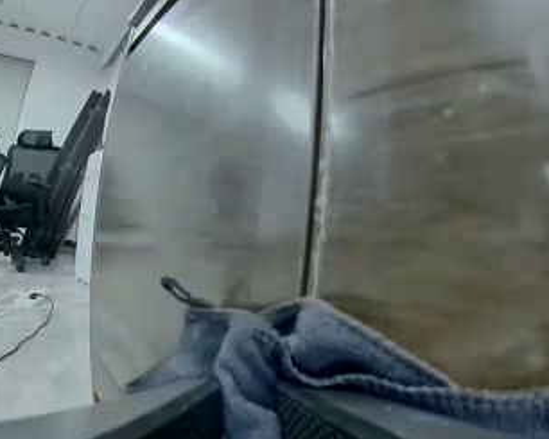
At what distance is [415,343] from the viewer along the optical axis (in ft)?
0.233

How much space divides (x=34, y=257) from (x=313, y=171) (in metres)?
2.553

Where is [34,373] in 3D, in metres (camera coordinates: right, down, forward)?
(-0.591, 0.365, 0.455)

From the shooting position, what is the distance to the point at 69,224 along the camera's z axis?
2.136 meters

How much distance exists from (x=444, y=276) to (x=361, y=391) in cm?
4.9

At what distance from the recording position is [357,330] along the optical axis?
0.302 ft

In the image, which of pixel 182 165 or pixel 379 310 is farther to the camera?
pixel 182 165

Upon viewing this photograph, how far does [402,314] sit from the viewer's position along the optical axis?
0.077 meters

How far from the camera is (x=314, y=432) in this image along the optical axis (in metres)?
0.070

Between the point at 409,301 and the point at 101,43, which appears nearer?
the point at 409,301

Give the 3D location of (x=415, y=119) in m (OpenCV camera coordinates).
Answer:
(0.047, -0.034, 0.084)

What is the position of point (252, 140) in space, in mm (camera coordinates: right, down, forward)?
(-11, -41, 140)

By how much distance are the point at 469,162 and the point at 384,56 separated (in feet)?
0.173

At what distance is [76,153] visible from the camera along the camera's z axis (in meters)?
2.081

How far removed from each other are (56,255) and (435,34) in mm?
2866

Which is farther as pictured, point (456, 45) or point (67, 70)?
point (67, 70)

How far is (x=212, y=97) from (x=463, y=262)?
0.169m

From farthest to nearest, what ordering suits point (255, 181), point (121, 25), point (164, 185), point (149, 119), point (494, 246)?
point (121, 25) → point (149, 119) → point (164, 185) → point (255, 181) → point (494, 246)

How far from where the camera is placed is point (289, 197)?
11.7 cm

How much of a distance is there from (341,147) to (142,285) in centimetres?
19.7

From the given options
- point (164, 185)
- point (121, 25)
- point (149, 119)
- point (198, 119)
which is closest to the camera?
point (198, 119)

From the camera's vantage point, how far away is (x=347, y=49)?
0.348 ft

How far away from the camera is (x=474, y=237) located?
2.66 inches
